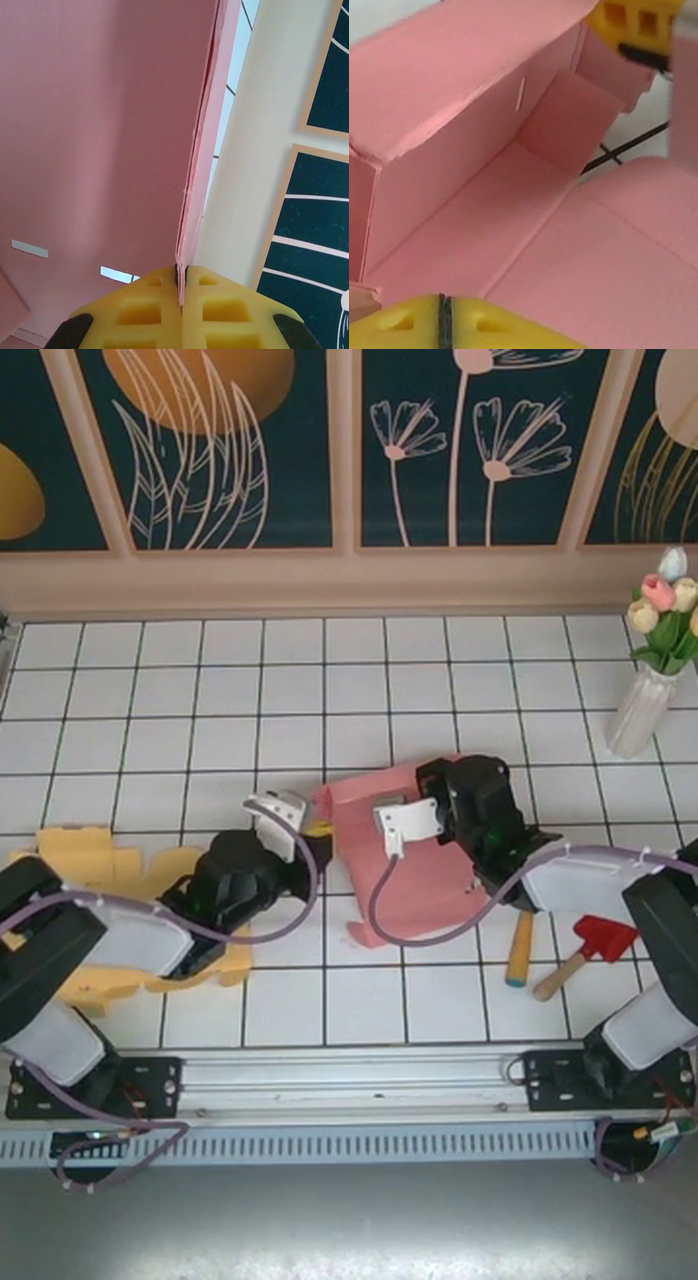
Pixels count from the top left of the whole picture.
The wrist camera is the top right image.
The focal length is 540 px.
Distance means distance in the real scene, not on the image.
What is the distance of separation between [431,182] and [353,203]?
10.2cm

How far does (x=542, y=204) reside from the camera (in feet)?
0.850

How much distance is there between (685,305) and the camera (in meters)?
0.249

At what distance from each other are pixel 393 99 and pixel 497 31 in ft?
0.151

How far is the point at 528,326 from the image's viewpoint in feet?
0.270

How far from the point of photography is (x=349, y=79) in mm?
123

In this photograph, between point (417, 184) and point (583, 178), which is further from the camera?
point (583, 178)

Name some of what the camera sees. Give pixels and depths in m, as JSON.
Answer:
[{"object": "box", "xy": [455, 166], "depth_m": 0.231}]

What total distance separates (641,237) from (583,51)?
95 millimetres

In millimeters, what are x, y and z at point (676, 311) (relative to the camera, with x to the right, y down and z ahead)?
(63, 57, 246)

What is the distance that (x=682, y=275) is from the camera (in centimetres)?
26.1

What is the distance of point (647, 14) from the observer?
0.605 feet

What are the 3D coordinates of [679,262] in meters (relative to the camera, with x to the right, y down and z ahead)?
(0.070, 0.039, 0.265)

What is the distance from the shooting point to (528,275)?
0.230 metres

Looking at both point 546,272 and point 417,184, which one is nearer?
point 417,184

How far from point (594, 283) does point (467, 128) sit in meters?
0.085

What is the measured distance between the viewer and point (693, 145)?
0.119 meters

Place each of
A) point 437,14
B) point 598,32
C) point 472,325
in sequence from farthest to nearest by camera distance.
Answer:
point 598,32 > point 437,14 > point 472,325
